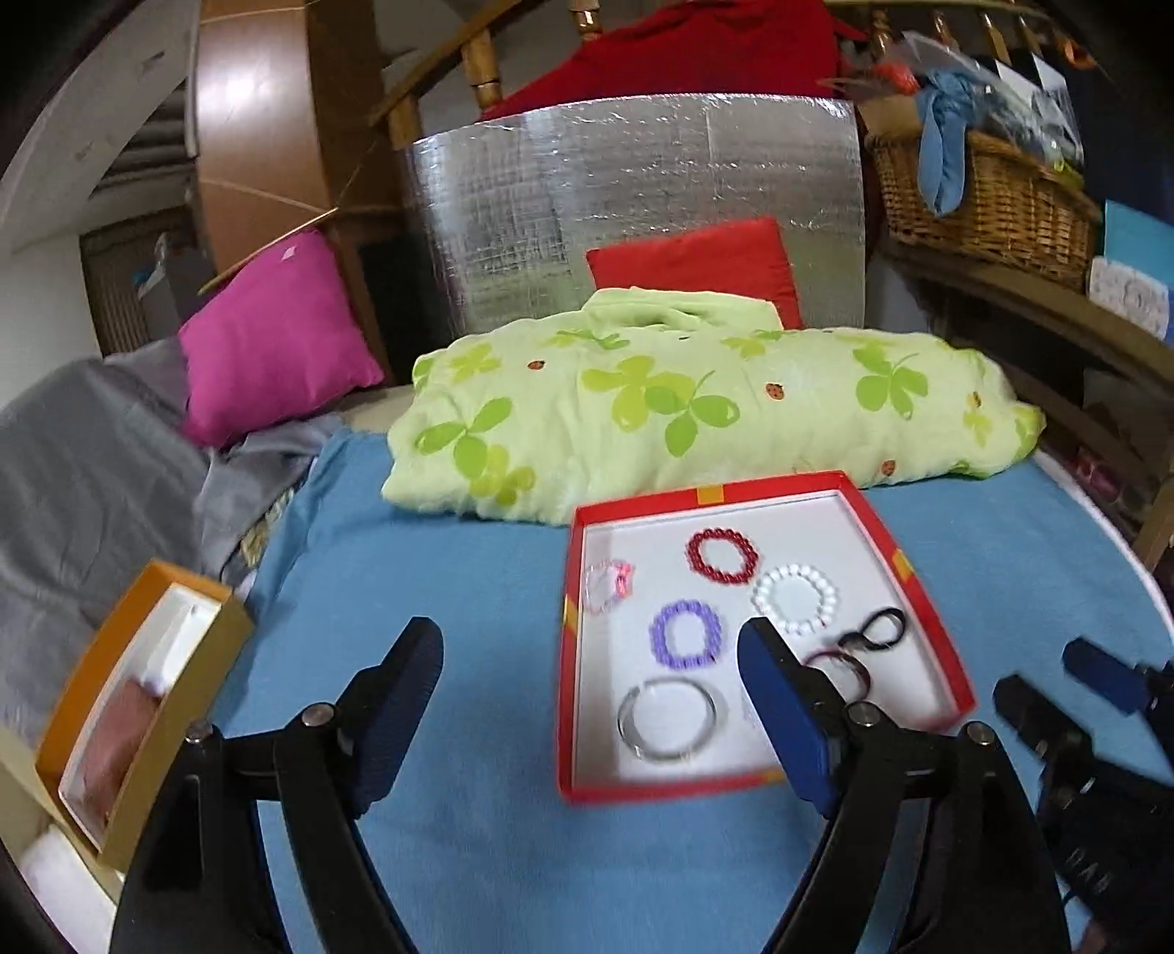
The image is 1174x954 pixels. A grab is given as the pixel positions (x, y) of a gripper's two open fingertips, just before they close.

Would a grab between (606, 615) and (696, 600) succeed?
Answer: No

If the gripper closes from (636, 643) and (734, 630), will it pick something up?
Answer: Yes

